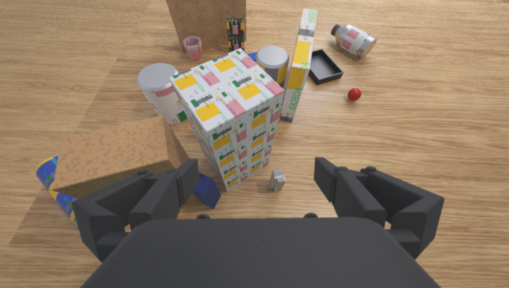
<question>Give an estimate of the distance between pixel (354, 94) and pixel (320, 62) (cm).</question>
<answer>about 15.4 centimeters</answer>
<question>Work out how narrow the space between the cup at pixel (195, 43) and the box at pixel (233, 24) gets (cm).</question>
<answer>about 7.2 centimeters</answer>
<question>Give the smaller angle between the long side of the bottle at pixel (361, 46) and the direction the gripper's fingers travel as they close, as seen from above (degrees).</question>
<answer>about 50 degrees</answer>
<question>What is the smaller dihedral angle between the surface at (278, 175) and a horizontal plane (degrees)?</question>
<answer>about 1 degree</answer>
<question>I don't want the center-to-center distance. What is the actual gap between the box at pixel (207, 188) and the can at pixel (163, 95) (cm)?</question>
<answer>about 17.1 centimeters</answer>
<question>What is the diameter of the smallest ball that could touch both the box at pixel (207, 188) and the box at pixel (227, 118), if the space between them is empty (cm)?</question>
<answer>about 1.2 centimeters</answer>
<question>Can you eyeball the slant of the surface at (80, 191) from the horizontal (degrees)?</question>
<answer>about 90 degrees</answer>
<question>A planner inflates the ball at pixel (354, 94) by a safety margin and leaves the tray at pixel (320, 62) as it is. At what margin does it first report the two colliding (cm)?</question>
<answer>about 5.6 centimeters</answer>
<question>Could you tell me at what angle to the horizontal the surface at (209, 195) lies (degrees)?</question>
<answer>about 90 degrees</answer>
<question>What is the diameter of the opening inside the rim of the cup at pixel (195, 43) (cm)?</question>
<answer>about 3.6 centimeters</answer>
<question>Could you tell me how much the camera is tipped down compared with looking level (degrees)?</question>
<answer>about 61 degrees</answer>
